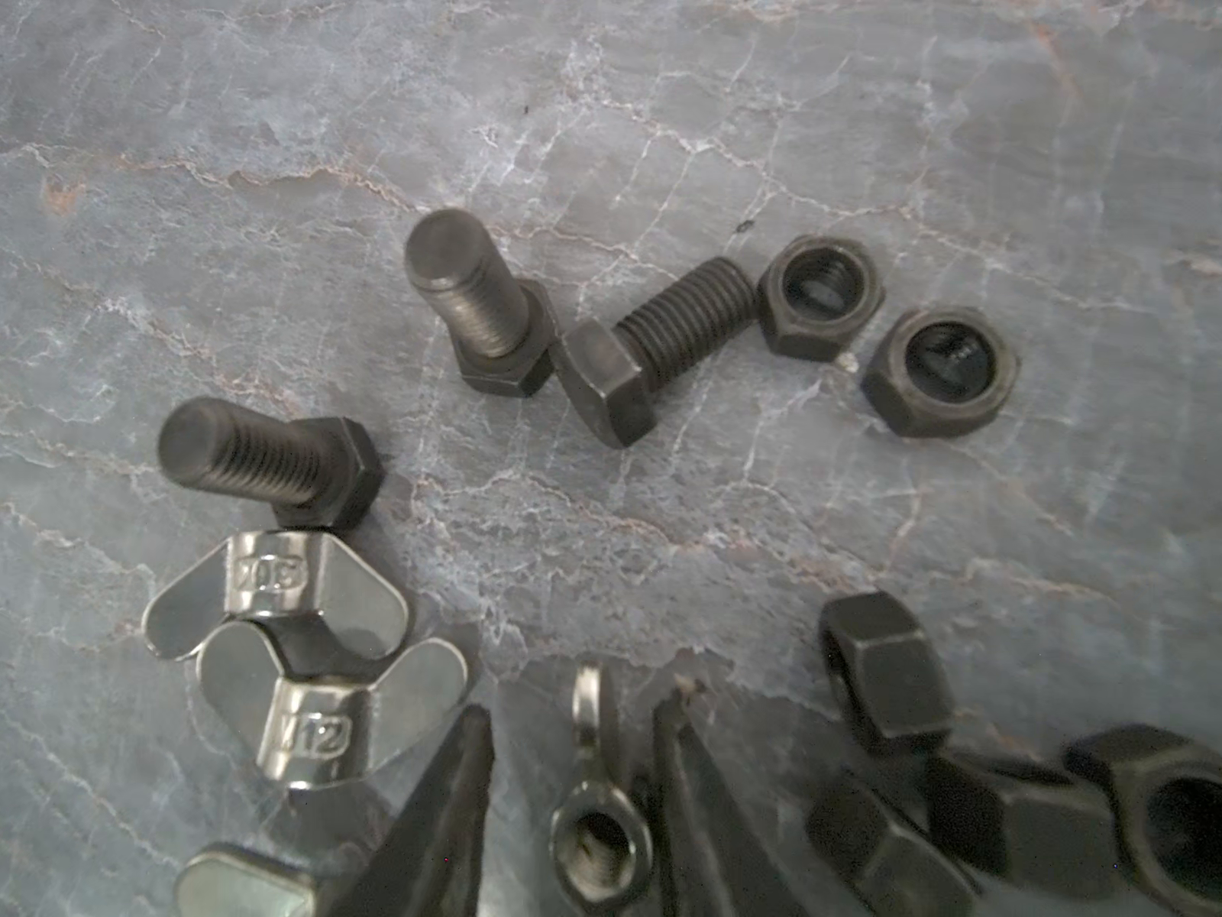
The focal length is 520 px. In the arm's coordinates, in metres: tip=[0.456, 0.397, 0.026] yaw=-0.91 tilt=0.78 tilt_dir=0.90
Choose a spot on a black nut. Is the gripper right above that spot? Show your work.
Black nut: pixel (890, 685)
Going straight down, the gripper lands at: (564, 730)
Offset right in the picture ≈ 0.053 m
Offset up in the picture ≈ 0.011 m
Picture right, in the arm's axes = (cos(yaw), sin(yaw)) = (cos(-0.91), sin(-0.91)) = (0.614, -0.790)
Picture up, in the arm's axes = (-sin(yaw), cos(yaw)) = (0.790, 0.614)
Move = offset right × picture right + offset up × picture up = 0.053 × (0.614, -0.790) + 0.011 × (0.790, 0.614) = (0.041, -0.035) m
New position = tip + move = (0.456, 0.397) + (0.041, -0.035) = (0.497, 0.362) m
Length of the move = √(0.041² + (-0.035)²) = 0.054 m
Lined up (within 0.02 m)? 0.054 ≥ 0.02, so no
